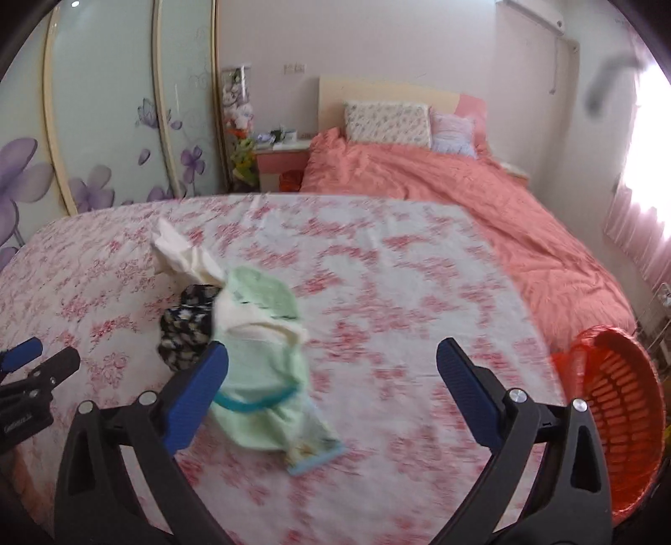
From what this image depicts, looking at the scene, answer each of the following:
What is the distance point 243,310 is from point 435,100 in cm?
229.0

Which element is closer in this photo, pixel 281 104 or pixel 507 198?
pixel 507 198

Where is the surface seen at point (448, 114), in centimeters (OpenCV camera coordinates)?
(96.2, -133.5, 169.7)

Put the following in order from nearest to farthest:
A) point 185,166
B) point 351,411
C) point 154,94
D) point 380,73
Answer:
point 351,411, point 154,94, point 185,166, point 380,73

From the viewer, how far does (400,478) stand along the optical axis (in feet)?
0.38

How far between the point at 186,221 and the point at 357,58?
209.3 cm

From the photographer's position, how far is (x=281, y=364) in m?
0.15

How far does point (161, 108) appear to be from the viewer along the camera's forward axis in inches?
40.31

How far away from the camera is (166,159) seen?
1.24 m

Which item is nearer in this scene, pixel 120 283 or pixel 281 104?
pixel 120 283

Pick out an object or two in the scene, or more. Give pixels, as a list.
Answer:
- orange basket (620, 414)
- salmon duvet (461, 201)

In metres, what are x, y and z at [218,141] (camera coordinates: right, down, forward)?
(-1.019, -1.165, 1.897)

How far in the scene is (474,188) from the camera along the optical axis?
122.4 cm

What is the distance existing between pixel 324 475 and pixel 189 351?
0.11 metres

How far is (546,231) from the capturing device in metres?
0.91

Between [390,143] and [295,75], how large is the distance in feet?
3.23

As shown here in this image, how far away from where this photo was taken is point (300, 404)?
5.33 inches

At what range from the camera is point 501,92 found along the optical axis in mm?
1588
